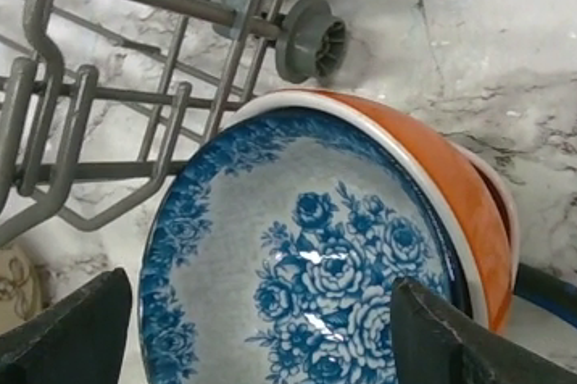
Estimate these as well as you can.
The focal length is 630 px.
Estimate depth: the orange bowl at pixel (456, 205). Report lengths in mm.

160

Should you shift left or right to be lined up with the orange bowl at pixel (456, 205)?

right

